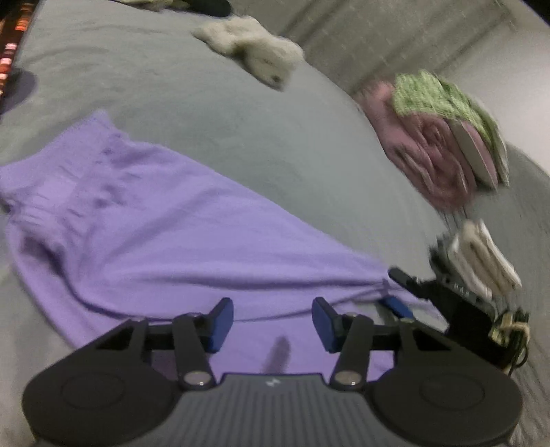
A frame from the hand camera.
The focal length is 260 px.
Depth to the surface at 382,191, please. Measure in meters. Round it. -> Looks like 0.56 meters.
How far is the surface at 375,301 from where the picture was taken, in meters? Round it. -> Its depth is about 0.29 meters.
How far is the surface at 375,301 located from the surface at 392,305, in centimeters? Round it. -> Looks like 3 centimeters.
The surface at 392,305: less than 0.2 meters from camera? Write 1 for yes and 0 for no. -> 0
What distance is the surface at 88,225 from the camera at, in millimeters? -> 123 millimeters or so.
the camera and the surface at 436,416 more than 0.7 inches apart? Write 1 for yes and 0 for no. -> 1
